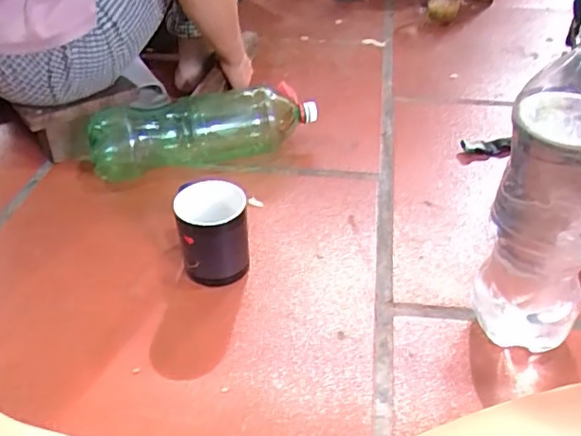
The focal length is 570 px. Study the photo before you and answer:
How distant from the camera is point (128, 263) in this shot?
0.700 m

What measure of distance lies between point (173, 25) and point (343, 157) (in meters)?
0.397

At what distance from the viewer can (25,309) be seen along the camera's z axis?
0.673m

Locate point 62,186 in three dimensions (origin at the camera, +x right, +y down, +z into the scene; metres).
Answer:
(-0.342, -0.048, 0.855)

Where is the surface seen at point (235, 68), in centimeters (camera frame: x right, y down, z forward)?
(-9.7, -26.4, 101.1)

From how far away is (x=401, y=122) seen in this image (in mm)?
1046

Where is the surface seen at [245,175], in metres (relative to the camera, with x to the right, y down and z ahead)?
(-0.070, -0.065, 0.884)

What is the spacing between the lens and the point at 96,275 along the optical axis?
0.693 m

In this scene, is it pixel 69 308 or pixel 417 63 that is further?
pixel 417 63

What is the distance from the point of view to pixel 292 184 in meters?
0.866

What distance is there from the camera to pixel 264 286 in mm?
676

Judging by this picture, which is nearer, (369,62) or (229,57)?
(229,57)

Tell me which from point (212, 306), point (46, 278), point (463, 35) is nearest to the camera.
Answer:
point (212, 306)

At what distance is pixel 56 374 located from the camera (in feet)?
1.934

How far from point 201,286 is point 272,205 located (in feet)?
0.633

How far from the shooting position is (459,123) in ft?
3.423

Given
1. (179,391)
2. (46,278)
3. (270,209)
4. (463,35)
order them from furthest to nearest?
(463,35), (270,209), (46,278), (179,391)

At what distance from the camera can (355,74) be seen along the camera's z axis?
1.216 m

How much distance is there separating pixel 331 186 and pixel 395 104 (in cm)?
32.4

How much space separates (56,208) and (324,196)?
387 millimetres

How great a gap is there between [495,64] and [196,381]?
38.14 inches

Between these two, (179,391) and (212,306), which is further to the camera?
(212,306)

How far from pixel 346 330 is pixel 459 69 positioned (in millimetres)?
810
